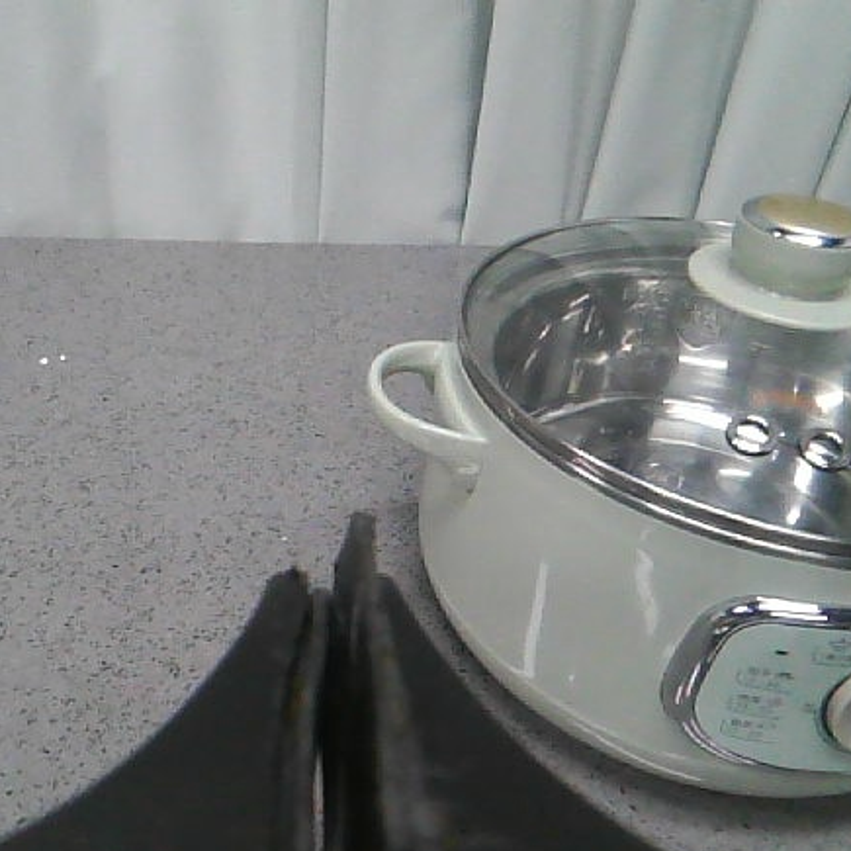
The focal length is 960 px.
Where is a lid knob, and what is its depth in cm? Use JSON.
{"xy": [799, 245], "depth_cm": 33.5}
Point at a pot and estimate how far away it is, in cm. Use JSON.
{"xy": [673, 597], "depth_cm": 30.7}
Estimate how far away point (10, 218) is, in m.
0.740
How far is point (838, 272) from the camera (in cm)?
33.9
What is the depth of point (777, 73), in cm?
71.6
